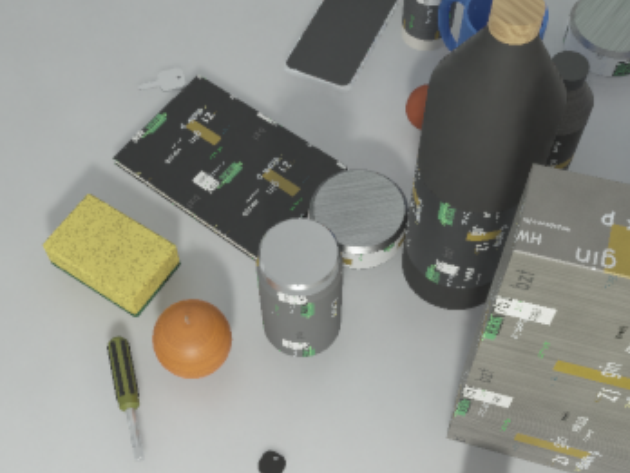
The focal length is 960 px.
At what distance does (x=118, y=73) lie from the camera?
37.37 inches

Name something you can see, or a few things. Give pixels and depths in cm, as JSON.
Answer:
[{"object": "bottle", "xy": [480, 151], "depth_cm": 62.2}, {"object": "can", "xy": [614, 31], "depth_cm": 92.2}]

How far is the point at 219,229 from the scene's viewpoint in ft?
2.778

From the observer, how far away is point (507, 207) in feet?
2.239

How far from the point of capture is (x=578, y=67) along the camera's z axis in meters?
0.777

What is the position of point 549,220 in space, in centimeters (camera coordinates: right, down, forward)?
(12.0, -0.8, 51.0)

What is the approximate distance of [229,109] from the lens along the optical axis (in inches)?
35.93

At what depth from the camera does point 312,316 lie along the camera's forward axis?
725mm

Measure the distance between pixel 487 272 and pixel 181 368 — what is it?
25.2 cm

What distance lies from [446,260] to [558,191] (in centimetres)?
23.6

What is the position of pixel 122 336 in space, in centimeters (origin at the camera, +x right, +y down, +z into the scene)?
(-16.4, 8.5, 80.6)

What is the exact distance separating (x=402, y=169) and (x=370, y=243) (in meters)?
0.109

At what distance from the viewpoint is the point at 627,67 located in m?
0.924

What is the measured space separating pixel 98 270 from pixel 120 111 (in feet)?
0.642

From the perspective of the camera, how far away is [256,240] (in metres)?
0.841
